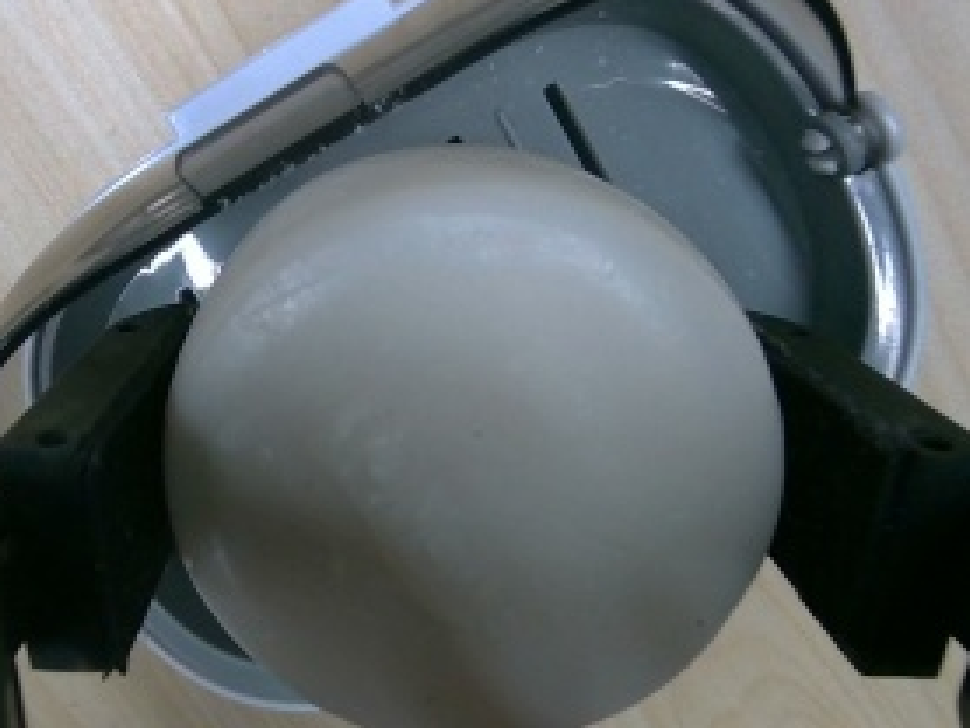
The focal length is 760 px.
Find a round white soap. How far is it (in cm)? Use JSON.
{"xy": [474, 418], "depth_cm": 6.9}
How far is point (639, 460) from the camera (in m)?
0.070
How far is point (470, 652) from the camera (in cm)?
7.4
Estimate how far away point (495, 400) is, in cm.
6.9
